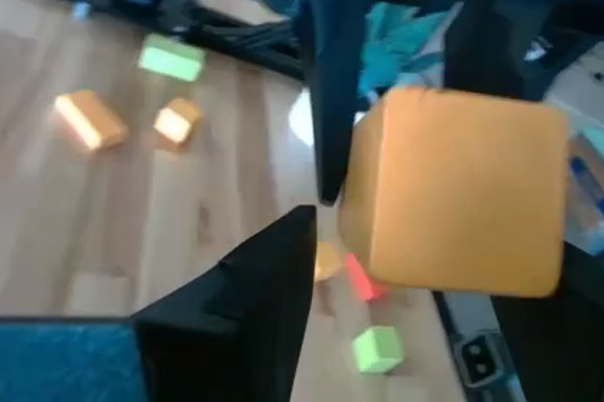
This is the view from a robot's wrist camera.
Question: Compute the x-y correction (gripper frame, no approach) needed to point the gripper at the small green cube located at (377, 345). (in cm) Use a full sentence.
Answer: Move the gripper 0.2 cm to the right and 25.5 cm down.

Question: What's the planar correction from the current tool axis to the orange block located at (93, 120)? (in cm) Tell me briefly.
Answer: Go 26.4 cm to the left and 6.8 cm down.

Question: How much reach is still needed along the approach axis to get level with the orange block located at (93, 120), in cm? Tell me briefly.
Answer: 31.8 cm along the approach axis.

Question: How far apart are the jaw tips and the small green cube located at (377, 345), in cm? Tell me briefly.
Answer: 34.7 cm from the fingertips.

